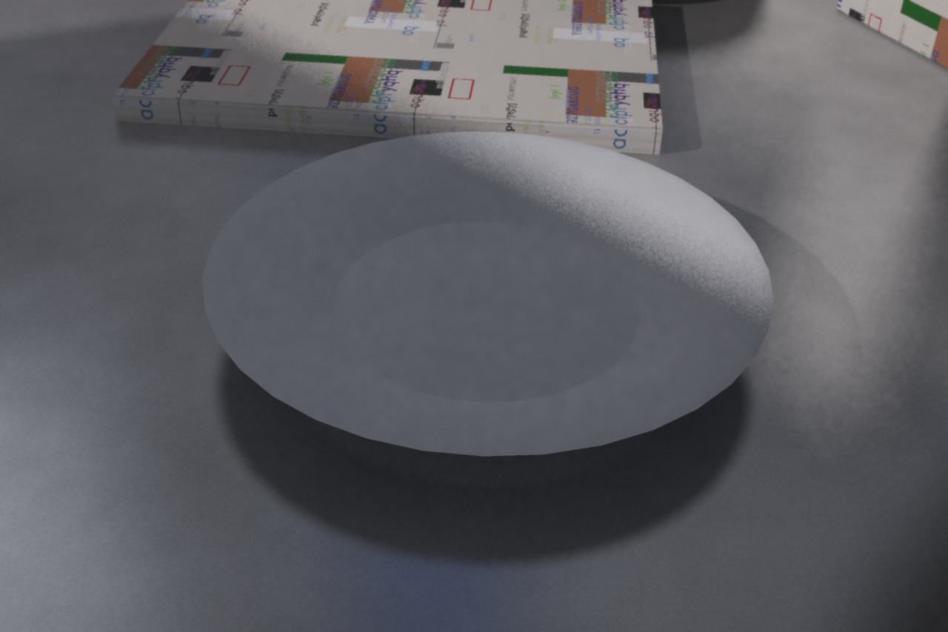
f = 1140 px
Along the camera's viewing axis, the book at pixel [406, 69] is 16 inches out.
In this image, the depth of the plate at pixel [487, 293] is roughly 12 inches.
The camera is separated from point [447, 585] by 9 inches.
